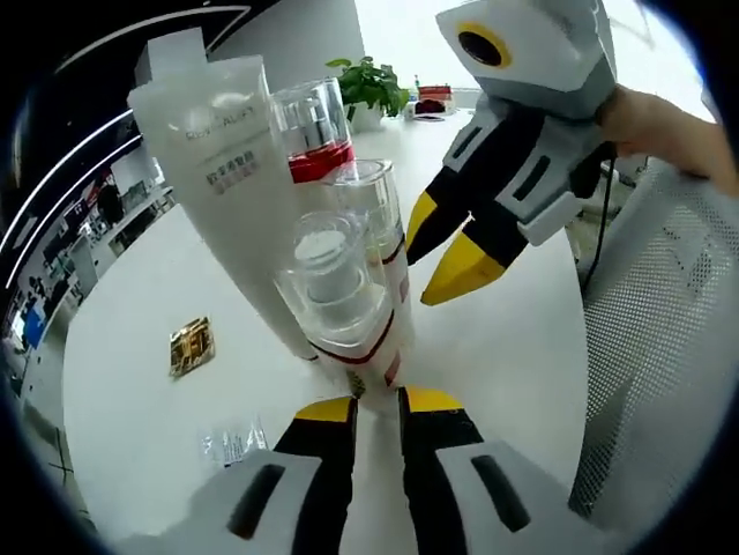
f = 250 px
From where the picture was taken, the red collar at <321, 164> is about 11 cm away.
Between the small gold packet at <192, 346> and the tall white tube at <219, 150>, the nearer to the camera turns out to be the tall white tube.
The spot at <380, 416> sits 13 cm from the camera.
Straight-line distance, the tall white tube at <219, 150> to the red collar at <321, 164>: 5 cm.
